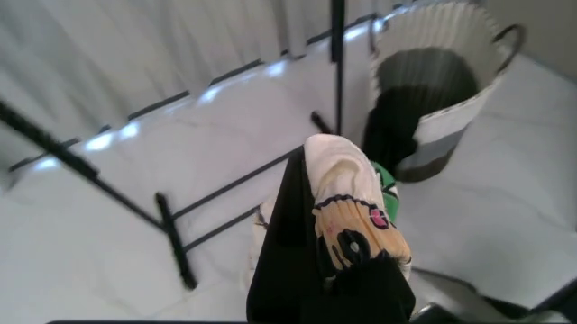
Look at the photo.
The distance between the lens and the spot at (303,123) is 129.3 cm.
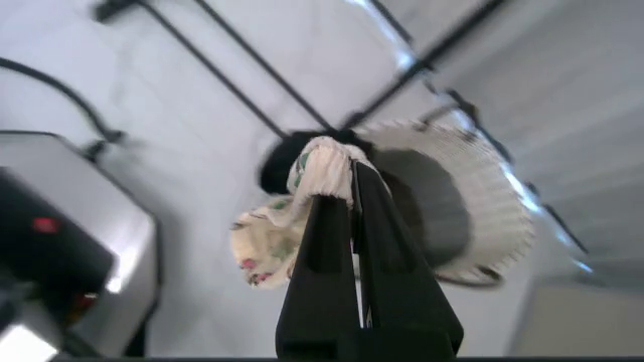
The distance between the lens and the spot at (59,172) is 58.2 cm.
